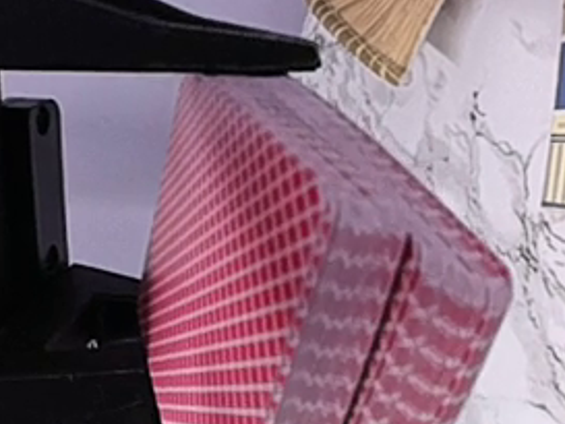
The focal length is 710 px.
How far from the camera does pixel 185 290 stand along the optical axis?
12.2 centimetres

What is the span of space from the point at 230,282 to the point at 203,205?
21 millimetres

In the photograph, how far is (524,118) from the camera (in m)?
0.279

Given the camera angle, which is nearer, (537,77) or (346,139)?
(346,139)

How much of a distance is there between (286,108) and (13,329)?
92mm

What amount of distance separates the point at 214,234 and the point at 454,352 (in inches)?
1.89

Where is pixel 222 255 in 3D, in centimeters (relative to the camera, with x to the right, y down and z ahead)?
(-0.9, 0.6, 10.4)

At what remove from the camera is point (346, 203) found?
0.246 feet

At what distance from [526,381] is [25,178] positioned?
19.8 cm

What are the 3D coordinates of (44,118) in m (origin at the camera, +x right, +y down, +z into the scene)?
(-0.055, -0.021, 0.159)

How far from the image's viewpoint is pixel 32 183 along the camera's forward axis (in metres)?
0.156

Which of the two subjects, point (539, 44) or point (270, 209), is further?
point (539, 44)

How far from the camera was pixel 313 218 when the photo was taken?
7.7 cm

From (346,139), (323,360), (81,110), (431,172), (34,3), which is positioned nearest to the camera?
(323,360)

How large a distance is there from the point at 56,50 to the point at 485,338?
9.3cm

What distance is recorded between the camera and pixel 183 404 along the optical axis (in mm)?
114

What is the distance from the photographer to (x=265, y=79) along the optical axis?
136 mm

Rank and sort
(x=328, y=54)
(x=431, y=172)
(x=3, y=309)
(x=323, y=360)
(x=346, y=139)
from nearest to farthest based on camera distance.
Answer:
1. (x=323, y=360)
2. (x=346, y=139)
3. (x=3, y=309)
4. (x=431, y=172)
5. (x=328, y=54)

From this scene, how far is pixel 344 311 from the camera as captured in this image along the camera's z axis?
76 mm

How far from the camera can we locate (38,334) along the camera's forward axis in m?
0.159

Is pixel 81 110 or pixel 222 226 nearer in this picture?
pixel 222 226

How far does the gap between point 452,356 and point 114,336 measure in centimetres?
10.5

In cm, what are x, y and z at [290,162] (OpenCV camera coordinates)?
(0.1, -0.6, 8.6)
